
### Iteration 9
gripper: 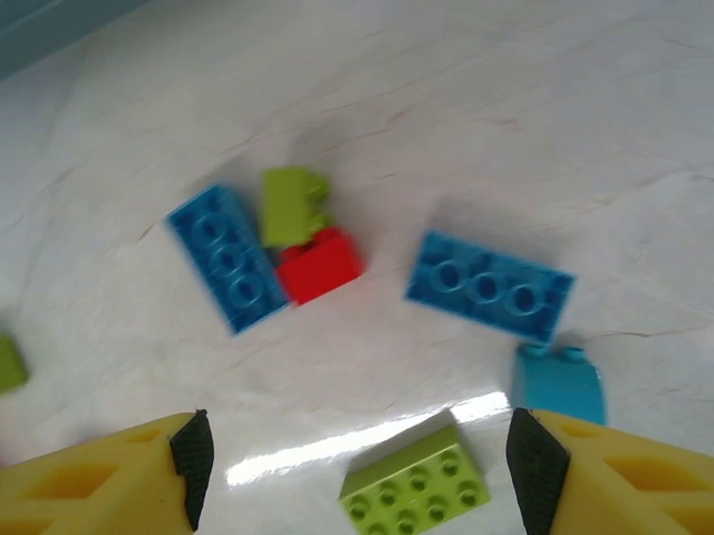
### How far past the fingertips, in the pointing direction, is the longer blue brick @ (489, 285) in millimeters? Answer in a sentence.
The fingertips would come level with the longer blue brick @ (489, 285) after a forward move of 93 mm.

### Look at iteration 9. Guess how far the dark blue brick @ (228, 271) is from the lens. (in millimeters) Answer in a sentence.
The distance between the lens and the dark blue brick @ (228, 271) is 200 mm.

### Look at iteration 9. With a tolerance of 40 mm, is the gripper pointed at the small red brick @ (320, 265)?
Yes.


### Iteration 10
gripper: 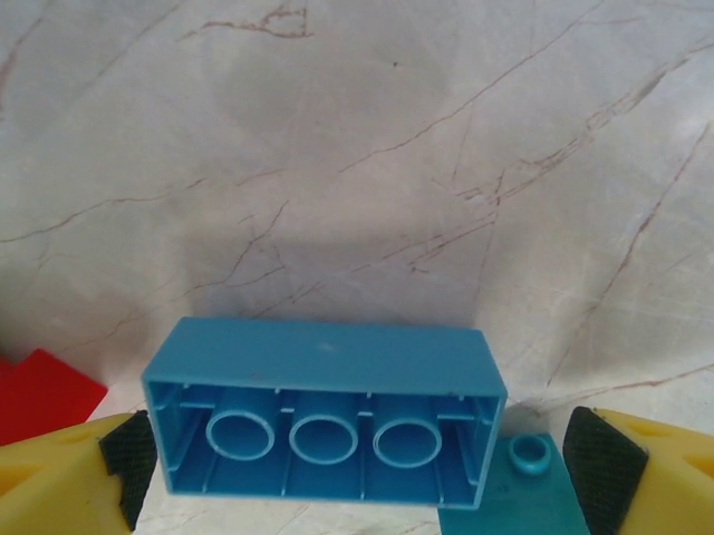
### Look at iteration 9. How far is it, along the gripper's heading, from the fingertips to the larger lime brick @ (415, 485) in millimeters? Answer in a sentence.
The larger lime brick @ (415, 485) lies ahead of the gripper tips, along the gripper axis, by 69 mm.

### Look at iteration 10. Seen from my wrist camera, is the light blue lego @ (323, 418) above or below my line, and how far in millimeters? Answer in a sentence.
In the end effector frame, the vertical misalignment between the approach axis and the light blue lego @ (323, 418) is 14 mm up.

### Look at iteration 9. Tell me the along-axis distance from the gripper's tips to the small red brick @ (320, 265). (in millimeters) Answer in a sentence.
For the fingertips to be even with the small red brick @ (320, 265), the arm must advance 96 mm.

